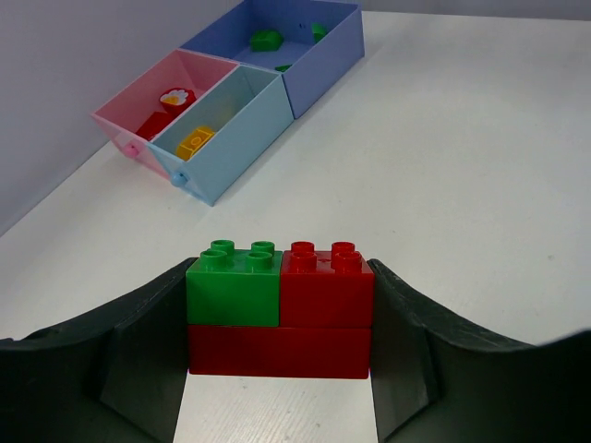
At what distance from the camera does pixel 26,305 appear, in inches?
The camera is separated from pixel 26,305 by 16.1 inches.

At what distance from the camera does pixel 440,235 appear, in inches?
The camera is separated from pixel 440,235 by 13.1 inches.

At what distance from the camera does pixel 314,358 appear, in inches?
The camera is separated from pixel 314,358 by 4.8 inches.

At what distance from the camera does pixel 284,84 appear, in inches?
The camera is separated from pixel 284,84 by 17.3 inches.

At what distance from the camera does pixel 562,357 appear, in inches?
The camera is separated from pixel 562,357 by 1.6 inches.

